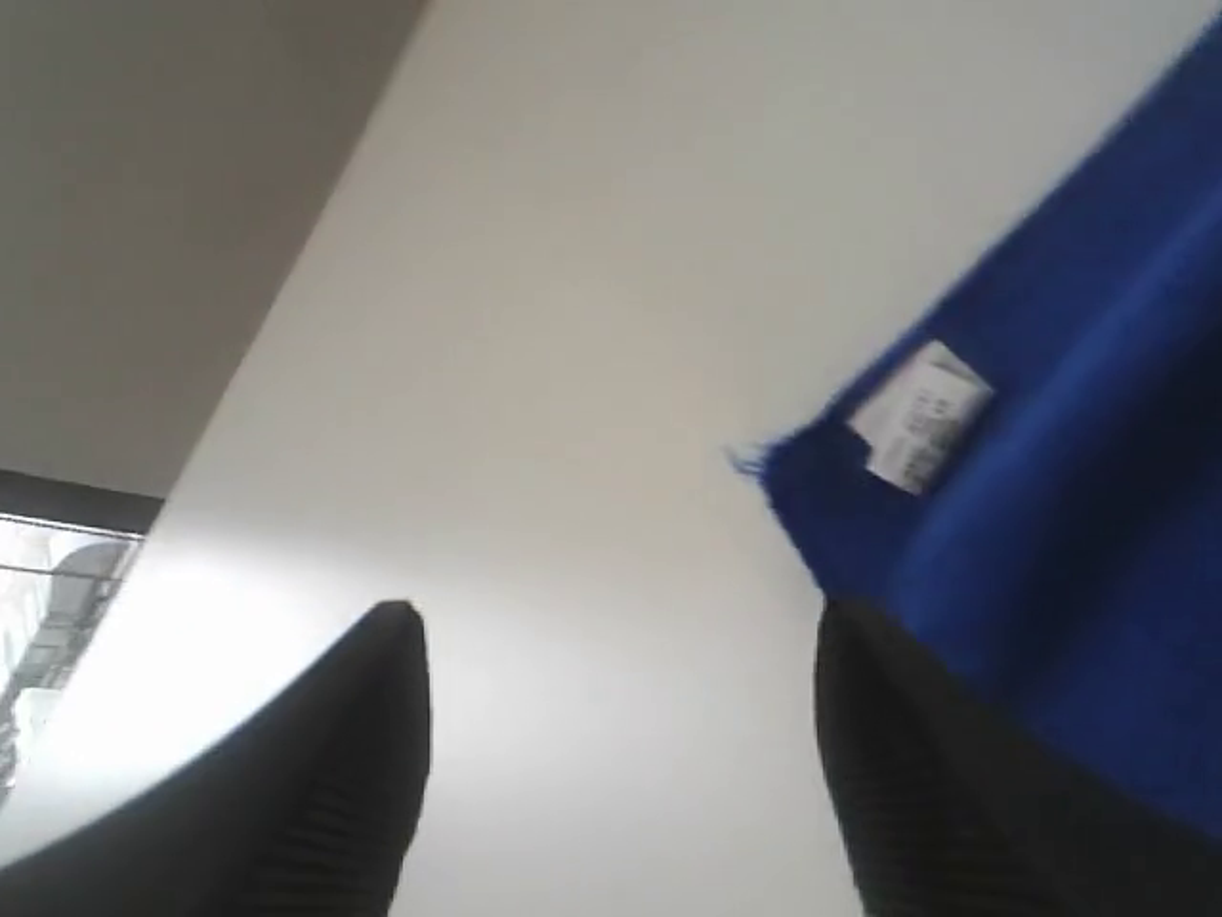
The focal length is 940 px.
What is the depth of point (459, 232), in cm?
35.7
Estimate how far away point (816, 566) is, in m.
0.20
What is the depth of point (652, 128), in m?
0.29
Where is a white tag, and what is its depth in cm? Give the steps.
Location: (921, 442)
Opposite edges: (870, 473), (965, 363)
Apparent size = sqrt((965 - 870)**2 + (473 - 363)**2) = 145 px
True size ~ 3.0 cm
Depth = focal length * true size / apparent size = 940 * 3.0 / 145 = 19.4 cm
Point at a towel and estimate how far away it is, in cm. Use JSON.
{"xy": [1070, 518], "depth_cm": 16.9}
